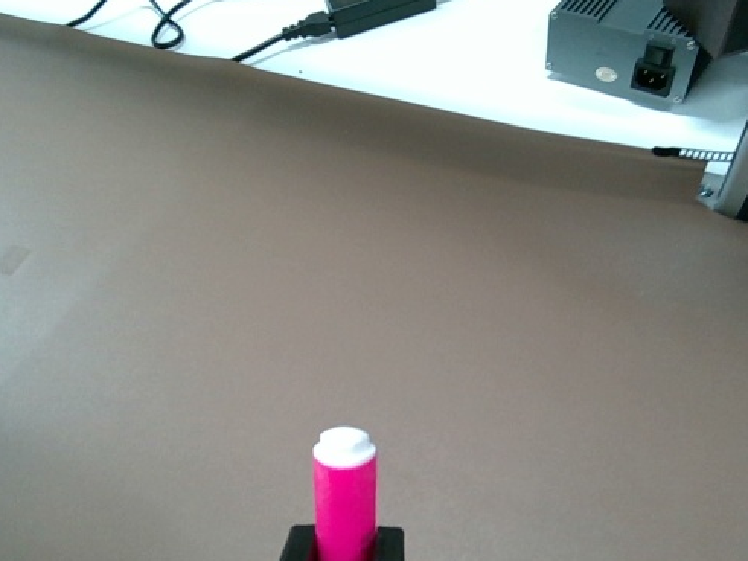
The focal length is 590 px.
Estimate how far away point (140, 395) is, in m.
0.412
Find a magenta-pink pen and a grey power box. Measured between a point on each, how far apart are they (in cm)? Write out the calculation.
Magenta-pink pen: pixel (343, 452), depth ~ 13.9 cm
Grey power box: pixel (617, 44), depth ~ 46.8 cm
Difference across the image ~ 33.2 cm
Depth difference = 46.8 - 13.9 = 32.9 cm
Straight-line distance = sqrt(difference across the image**2 + depth difference**2) = sqrt(33.2**2 + 32.9**2) = 46.7 cm
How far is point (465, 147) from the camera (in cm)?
49.2
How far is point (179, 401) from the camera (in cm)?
40.5
